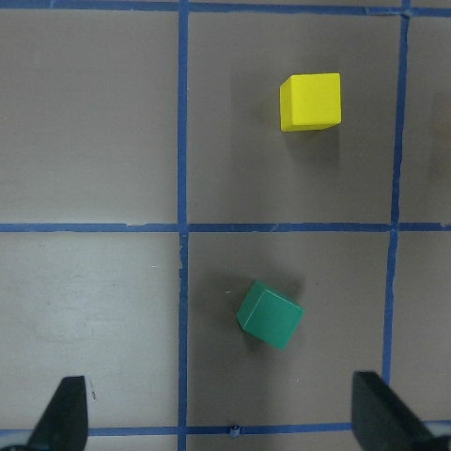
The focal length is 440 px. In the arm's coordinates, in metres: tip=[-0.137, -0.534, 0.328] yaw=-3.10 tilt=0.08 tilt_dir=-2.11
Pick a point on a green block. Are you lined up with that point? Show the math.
Green block: at (268, 315)
Where the gripper would land: (182, 265)
Error right in the picture ~ 0.087 m
Error up in the picture ~ -0.048 m
Picture right, in the arm's axes = (cos(yaw), sin(yaw)) = (cos(-3.10), sin(-3.10)) = (-0.999, -0.042)
Picture up, in the arm's axes = (-sin(yaw), cos(yaw)) = (0.042, -0.999)
Move = error right * picture right + error up * picture up = 0.087 * (-0.999, -0.042) + (-0.048) * (0.042, -0.999) = (-0.089, 0.044) m
Target = tip + move = (-0.137, -0.534) + (-0.089, 0.044) = (-0.226, -0.490) m
Distance to move = sqrt((-0.089)**2 + 0.044**2) = 0.099 m
Lined up (within 0.02 m)? 0.099 >= 0.02, so no
